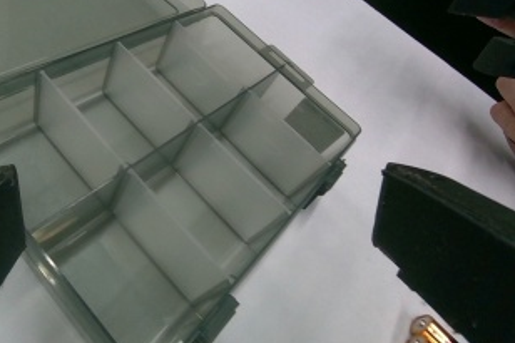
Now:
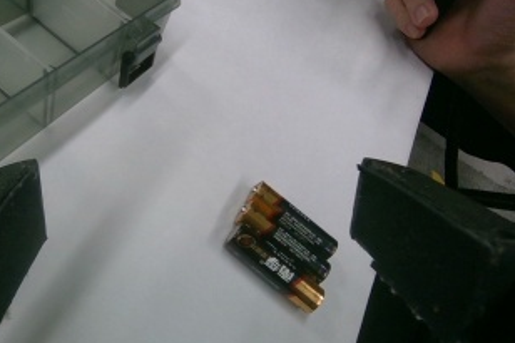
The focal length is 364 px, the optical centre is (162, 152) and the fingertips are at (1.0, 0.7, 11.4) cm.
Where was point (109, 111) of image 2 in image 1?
[288, 230]
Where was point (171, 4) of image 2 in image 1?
[353, 143]
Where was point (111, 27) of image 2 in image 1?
[315, 169]
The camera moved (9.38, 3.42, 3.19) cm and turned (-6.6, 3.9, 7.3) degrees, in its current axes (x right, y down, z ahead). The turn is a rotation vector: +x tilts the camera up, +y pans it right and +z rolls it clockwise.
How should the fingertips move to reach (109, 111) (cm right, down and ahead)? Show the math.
Match in image 1: (288, 230)
Lens distortion: small
Corrected for the turn = (288, 230) rotated by (6.6, -3.9, -7.3) degrees = (265, 172)
Disparity in x = 265 - 109 = 156 px
Pixels from centre = 265 - 162 = 103 px
Depth = (focal length * move right - pixels from centre * move ahead) / disparity = (364 * 9.38 - 103 * 3.19) / 156 = (3414.32 - 328.57) / 156 = 3085.75 / 156 = 19.8 cm
Right of the camera = (x - centre x) * depth / focal length = (109 - 162) * 19.8 / 364 = -2.9 cm
Down from the camera = (y - centre y) * depth / focal length = (111 - 152) * 19.8 / 364 = -2.2 cm
Offset = (right, down, depth) - fingertips = (-2.9, -2.2, 19.8) - (1.0, 0.7, 11.4) = (-3.9, -2.9, 8.4) cm
Between the fingers? no
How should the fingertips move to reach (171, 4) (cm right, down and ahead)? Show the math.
Match in image 1: (353, 143)
Lens distortion: small
Corrected for the turn = (353, 143) rotated by (6.6, -3.9, -7.3) degrees = (319, 80)
Disparity in x = 319 - 171 = 148 px
Pixels from centre = 319 - 162 = 157 px
Depth = (focal length * move right - pixels from centre * move ahead) / disparity = (364 * 9.38 - 157 * 3.19) / 148 = (3414.32 - 500.83) / 148 = 2913.49 / 148 = 19.7 cm
Right of the camera = (x - centre x) * depth / focal length = (171 - 162) * 19.7 / 364 = 0.5 cm
Down from the camera = (y - centre y) * depth / focal length = (4 - 152) * 19.7 / 364 = -8.0 cm
Offset = (right, down, depth) - fingertips = (0.5, -8.0, 19.7) - (1.0, 0.7, 11.4) = (-0.5, -8.7, 8.3) cm
Between the fingers? no
